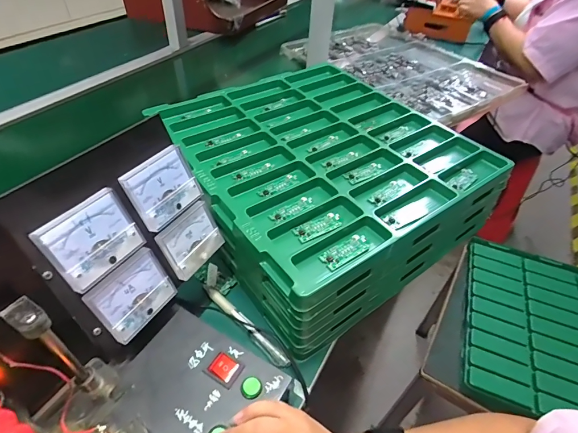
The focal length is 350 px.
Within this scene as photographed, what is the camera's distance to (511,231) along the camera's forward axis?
5.304ft

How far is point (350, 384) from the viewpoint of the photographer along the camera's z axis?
1.07 meters

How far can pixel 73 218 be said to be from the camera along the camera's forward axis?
10.31 inches

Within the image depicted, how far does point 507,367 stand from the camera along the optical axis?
655 millimetres

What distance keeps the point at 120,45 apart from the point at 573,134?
1.49 m

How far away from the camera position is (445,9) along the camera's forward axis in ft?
4.10

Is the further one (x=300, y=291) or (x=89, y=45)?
(x=89, y=45)

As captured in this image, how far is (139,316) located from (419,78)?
2.922 feet

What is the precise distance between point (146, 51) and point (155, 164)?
879 mm

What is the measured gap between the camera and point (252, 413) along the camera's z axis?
27.8cm

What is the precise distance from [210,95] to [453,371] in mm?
748

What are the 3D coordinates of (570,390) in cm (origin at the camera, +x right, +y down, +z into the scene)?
(51.2, 31.7, 63.0)

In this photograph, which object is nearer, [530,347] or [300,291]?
[300,291]

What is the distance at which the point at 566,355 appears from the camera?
0.67 metres

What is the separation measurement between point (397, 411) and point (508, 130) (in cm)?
94.9

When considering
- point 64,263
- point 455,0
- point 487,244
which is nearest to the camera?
point 64,263

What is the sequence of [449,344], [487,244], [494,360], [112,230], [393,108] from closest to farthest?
[112,230] → [393,108] → [494,360] → [449,344] → [487,244]

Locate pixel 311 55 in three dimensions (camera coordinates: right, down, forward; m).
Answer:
(0.053, -0.381, 0.822)

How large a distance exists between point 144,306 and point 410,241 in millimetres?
279

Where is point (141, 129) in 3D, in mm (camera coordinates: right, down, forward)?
(-131, -77, 307)

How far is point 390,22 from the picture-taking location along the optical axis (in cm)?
131.1

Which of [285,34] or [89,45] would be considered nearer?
[89,45]

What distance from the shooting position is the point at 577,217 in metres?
1.46
